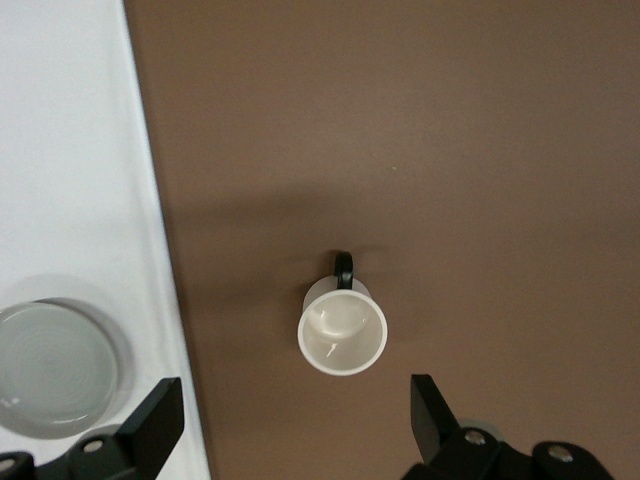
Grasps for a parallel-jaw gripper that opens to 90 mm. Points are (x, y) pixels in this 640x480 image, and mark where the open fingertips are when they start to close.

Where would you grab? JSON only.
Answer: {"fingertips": [[333, 324], [391, 314]]}

